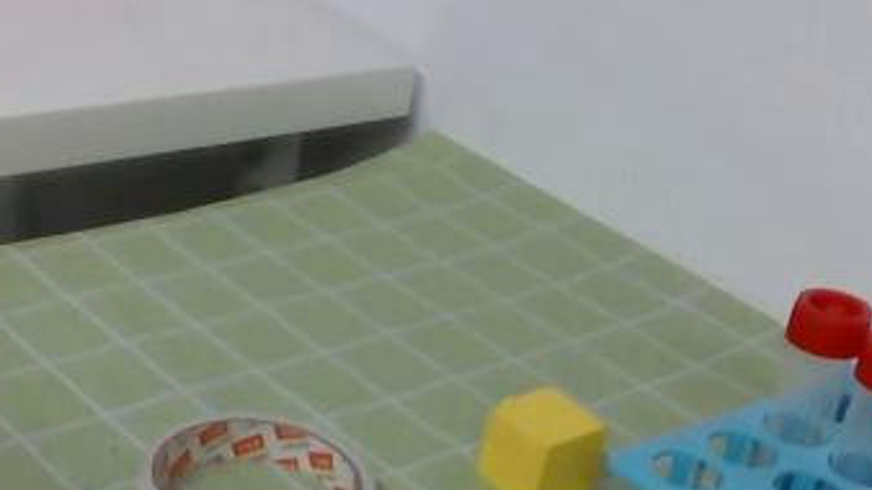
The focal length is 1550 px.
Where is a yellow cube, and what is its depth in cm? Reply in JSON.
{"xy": [545, 439], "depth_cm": 63.9}
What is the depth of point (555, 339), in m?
0.777
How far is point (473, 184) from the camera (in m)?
0.917
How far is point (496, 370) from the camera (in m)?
0.748
